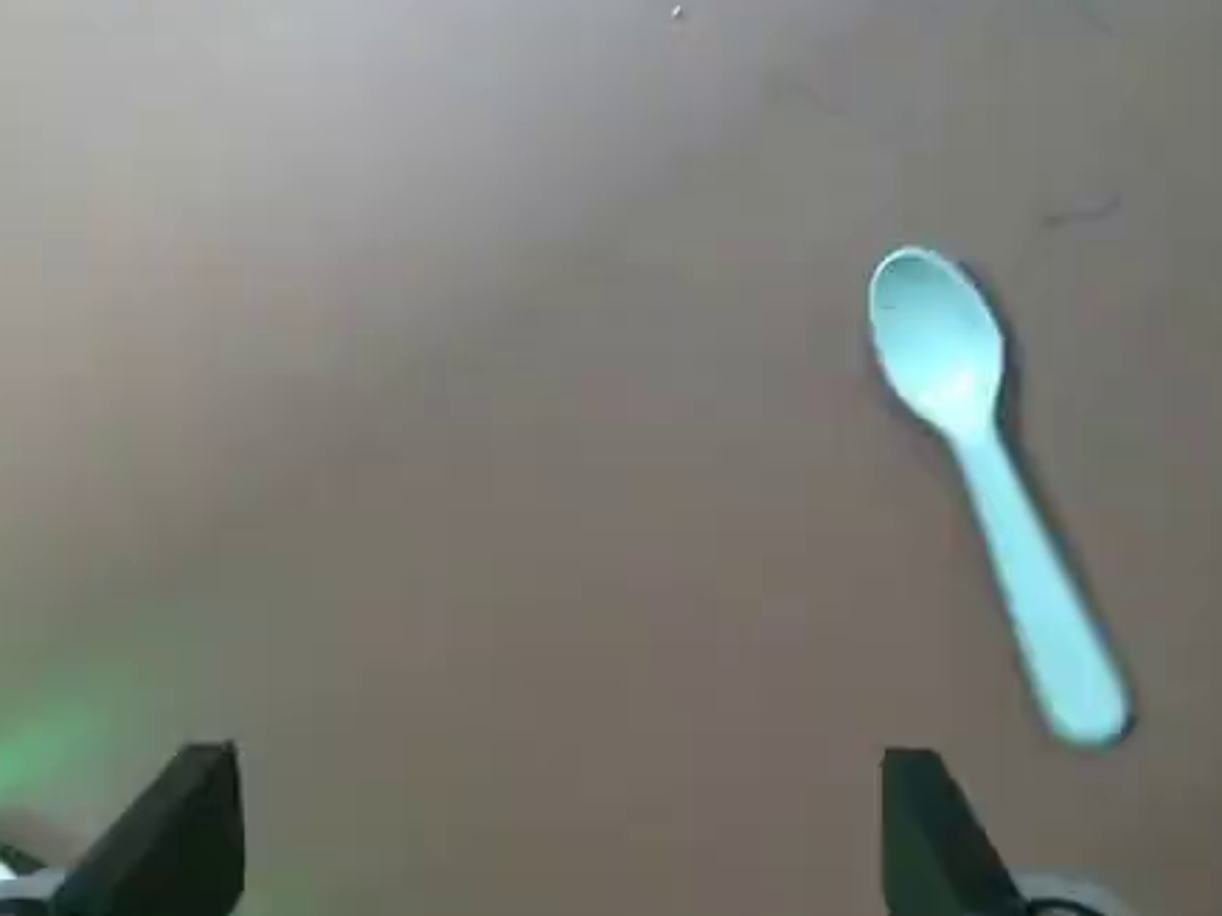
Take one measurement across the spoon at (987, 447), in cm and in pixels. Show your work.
Real span ~ 15.7 cm
Edges: (897, 254), (1122, 735)
Span in pixels = sqrt((1122 - 897)**2 + (735 - 254)**2) = 531 px
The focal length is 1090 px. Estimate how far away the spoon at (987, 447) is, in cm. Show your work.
Distance from the camera = focal length * real span / span in pixels = 1090 * 15.7 / 531 = 32.2 cm
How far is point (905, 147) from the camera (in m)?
0.305
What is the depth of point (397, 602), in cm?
40.6
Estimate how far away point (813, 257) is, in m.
0.322
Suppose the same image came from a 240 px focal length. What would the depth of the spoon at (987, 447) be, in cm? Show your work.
Distance from the camera = focal length * real span / span in pixels = 240 * 15.7 / 531 = 7.1 cm
